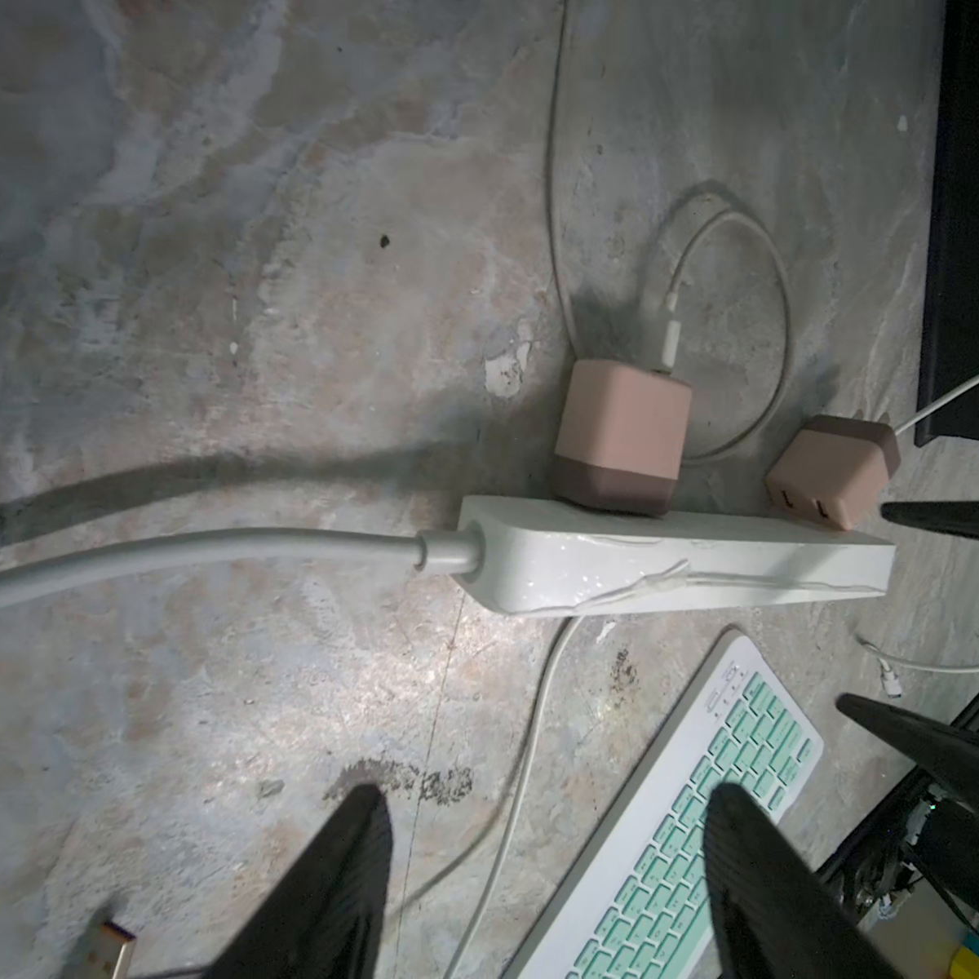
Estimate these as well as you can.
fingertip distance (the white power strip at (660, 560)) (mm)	102
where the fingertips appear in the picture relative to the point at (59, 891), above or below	above
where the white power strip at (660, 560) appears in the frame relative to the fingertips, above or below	above
